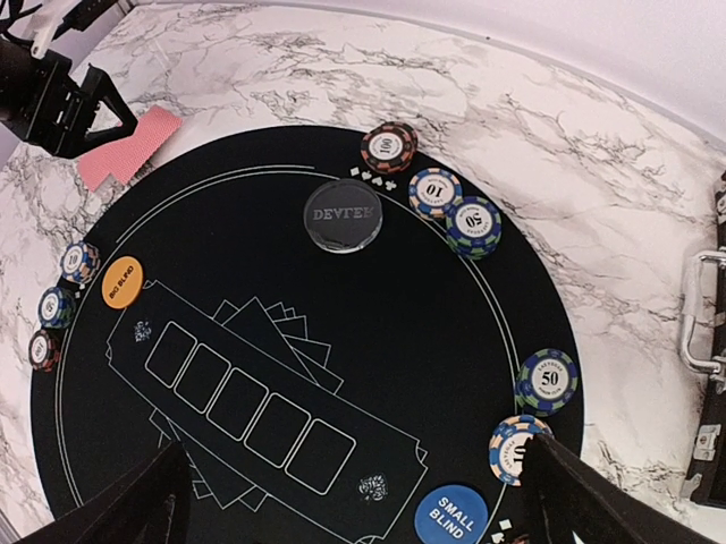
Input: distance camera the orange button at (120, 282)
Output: 30.8 cm or so.
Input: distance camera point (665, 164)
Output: 28.3 cm or so.
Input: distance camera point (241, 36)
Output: 41.4 cm or so.
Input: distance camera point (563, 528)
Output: 7.3 cm or so.
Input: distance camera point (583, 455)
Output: 21.9 cm or so.
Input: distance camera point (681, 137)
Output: 29.1 cm or so.
